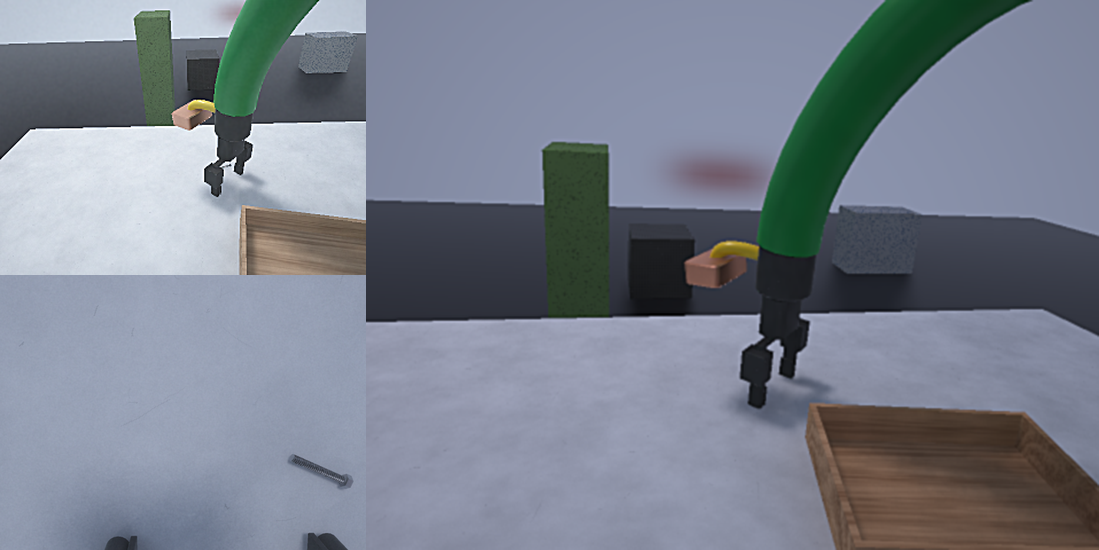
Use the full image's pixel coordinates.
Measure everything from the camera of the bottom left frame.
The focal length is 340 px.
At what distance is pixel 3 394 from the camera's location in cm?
11.3

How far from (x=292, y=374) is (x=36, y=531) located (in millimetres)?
106

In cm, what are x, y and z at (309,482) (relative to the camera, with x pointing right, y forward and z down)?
(4.7, 12.5, 2.6)

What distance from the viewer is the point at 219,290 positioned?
11.6 centimetres

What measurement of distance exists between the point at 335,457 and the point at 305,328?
48 millimetres

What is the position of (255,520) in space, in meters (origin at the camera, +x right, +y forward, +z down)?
(0.027, 0.125, 0.040)

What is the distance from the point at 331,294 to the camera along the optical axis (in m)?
0.119

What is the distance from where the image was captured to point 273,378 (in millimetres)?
120

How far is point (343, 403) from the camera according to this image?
0.404 feet

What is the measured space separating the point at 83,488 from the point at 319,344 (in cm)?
9.8

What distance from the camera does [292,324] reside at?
11.9 centimetres

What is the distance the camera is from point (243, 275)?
116mm

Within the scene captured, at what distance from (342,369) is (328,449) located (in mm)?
30

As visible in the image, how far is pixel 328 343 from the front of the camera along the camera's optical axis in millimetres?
120
